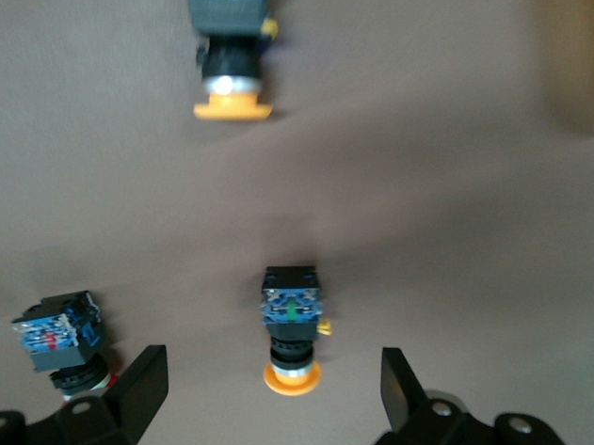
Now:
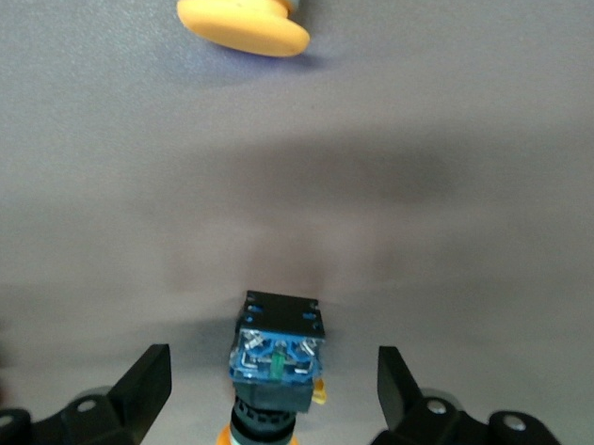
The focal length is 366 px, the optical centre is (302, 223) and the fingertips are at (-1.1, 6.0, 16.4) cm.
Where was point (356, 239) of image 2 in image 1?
[332, 222]
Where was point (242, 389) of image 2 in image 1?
[272, 329]
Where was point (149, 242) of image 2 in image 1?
[198, 244]
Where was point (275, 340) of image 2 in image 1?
[287, 293]
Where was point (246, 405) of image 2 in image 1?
[276, 339]
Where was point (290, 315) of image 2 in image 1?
[295, 277]
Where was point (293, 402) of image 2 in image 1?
[306, 333]
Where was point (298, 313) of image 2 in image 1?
[300, 276]
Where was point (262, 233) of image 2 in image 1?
[268, 227]
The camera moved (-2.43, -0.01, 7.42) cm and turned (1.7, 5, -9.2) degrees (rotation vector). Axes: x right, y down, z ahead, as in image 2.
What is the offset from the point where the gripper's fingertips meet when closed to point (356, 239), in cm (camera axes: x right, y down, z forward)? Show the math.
Same point in image 1: (332, 222)
Lens distortion: small
Without the rotation = (332, 222) rotated by (-1.7, -5, 9.2) degrees = (299, 235)
Parallax in x = 299 - 356 = -57 px
Pixels from centre = 299 - 302 = -3 px
Depth = (focal length · move right - pixels from centre · move ahead) / parallax = (366 · (-2.43) - (-3) · 7.42) / (-57) = (-889.38 - (-22.26)) / (-57) = -867.12 / (-57) = 15.2 cm
Right of the camera = (x - centre x) · depth / focal length = (356 - 302) · 15.2 / 366 = 2.2 cm
Down from the camera = (y - centre y) · depth / focal length = (239 - 223) · 15.2 / 366 = 0.7 cm
Offset = (right, down, depth) - fingertips = (2.2, 0.7, 15.2) - (-1.1, 6.0, 16.4) = (3.3, -5.3, -1.2) cm
Is that point where the fingertips would close? no
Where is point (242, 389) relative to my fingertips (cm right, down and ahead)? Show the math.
Same point in image 1: (272, 329)
Lens distortion: small
Without the rotation = (272, 329) rotated by (-1.7, -5, 9.2) degrees = (221, 333)
Parallax in y = 333 - 389 = -56 px
Pixels from centre = 333 - 223 = 110 px
Depth = (focal length · move down - pixels from centre · move ahead) / parallax = (366 · (-0.01) - 110 · 7.42) / (-56) = (-3.66 - 816.2) / (-56) = -819.86 / (-56) = 14.6 cm
Right of the camera = (x - centre x) · depth / focal length = (242 - 302) · 14.6 / 366 = -2.4 cm
Down from the camera = (y - centre y) · depth / focal length = (389 - 223) · 14.6 / 366 = 6.6 cm
Offset = (right, down, depth) - fingertips = (-2.4, 6.6, 14.6) - (-1.1, 6.0, 16.4) = (-1.3, 0.6, -1.8) cm
Is that point where the fingertips would close? yes
